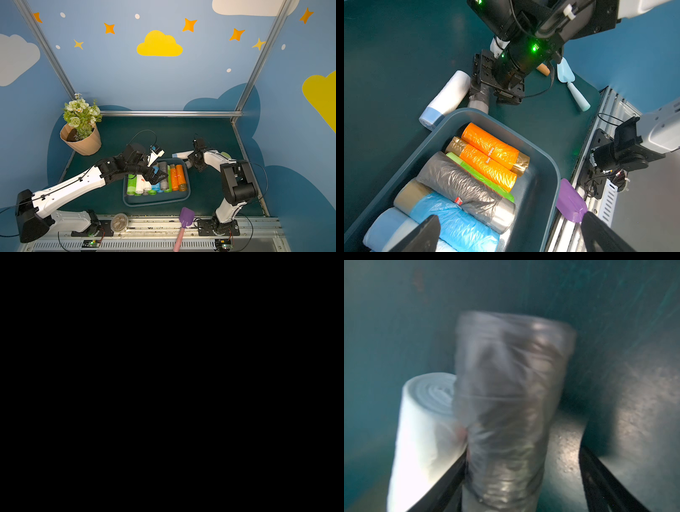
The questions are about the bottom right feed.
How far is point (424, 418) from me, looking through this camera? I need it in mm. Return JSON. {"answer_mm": 85}
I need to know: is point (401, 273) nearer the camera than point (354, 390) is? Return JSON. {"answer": true}
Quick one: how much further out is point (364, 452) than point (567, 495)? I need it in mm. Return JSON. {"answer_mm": 102}
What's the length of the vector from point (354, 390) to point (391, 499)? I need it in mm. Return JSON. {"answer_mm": 137}
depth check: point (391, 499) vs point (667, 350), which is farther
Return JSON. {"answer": "point (391, 499)"}
